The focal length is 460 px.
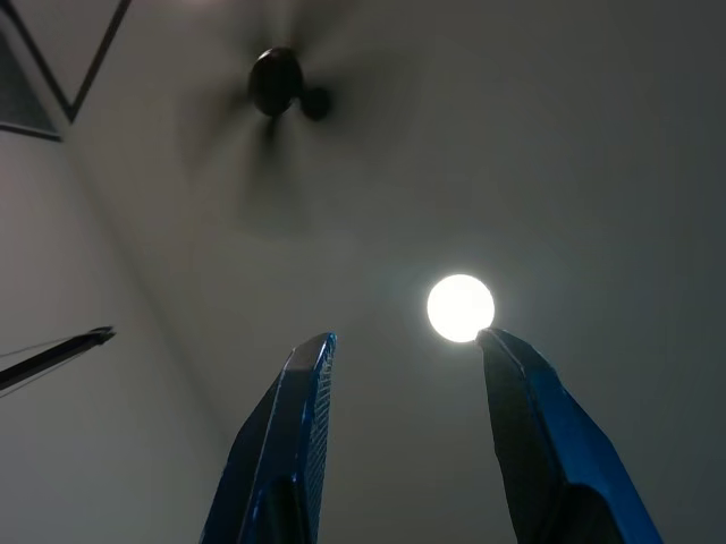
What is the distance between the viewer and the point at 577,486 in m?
0.062

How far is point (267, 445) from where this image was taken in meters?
0.070

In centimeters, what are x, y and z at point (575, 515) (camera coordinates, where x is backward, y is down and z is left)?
(-6.4, 3.5, -3.1)

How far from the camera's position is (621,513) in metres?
0.058

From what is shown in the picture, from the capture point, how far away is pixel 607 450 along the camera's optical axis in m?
0.067

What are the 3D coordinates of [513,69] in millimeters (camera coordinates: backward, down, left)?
(-797, -356, -271)

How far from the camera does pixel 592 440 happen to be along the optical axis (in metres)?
0.068

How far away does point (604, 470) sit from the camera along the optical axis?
6.3cm

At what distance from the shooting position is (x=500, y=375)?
0.092m

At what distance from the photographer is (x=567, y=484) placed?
6.2 centimetres

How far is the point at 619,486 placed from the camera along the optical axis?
0.201 feet

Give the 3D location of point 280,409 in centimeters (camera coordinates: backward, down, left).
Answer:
(-7.6, 2.4, 1.4)
